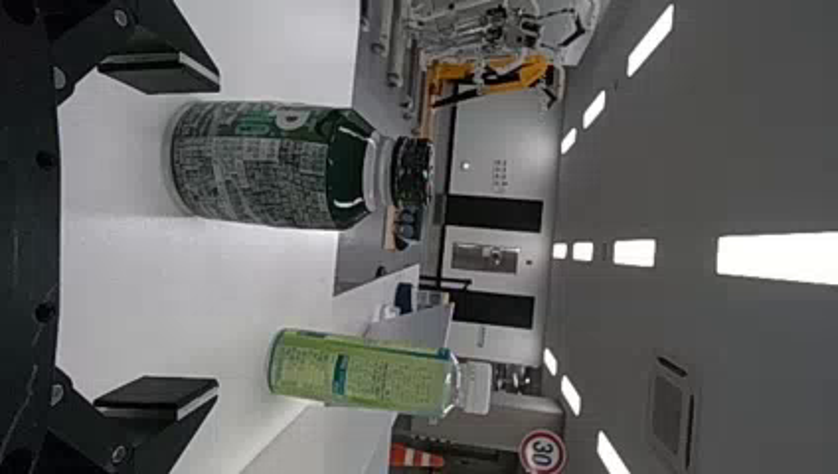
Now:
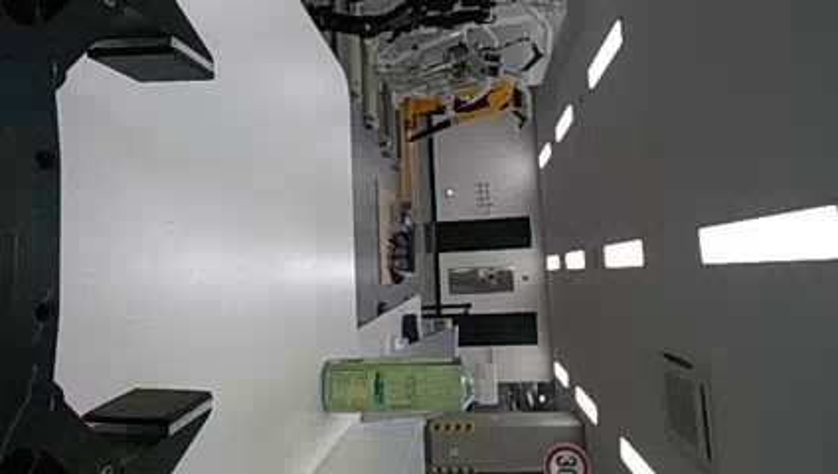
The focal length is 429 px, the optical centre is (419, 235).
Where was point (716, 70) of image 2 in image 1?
[771, 69]
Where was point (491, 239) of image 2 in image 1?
[500, 219]
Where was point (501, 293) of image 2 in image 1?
[502, 273]
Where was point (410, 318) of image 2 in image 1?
[405, 288]
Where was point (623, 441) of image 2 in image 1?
[602, 435]
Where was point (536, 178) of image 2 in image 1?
[556, 164]
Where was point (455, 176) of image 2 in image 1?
[474, 150]
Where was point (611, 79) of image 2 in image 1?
[652, 68]
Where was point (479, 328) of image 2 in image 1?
[475, 306]
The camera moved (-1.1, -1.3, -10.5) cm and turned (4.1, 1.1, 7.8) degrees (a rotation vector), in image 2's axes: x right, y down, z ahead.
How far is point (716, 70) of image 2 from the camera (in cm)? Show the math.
In image 1: (771, 69)
Lens distortion: small
With the camera's turn undone = (771, 69) rotated by (-4.1, -1.1, -7.8) degrees = (725, 62)
Disparity in x = 725 - 716 = 9 px, too small to triangulate
Depth by eye ≈ 303.8 cm
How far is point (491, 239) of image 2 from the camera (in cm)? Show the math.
In image 1: (500, 219)
Lens distortion: small
With the camera's turn undone = (500, 219) rotated by (-4.1, -1.1, -7.8) degrees = (491, 239)
Disparity in x = 491 - 491 = 0 px, too small to triangulate
Depth by eye ≈ 1053.1 cm
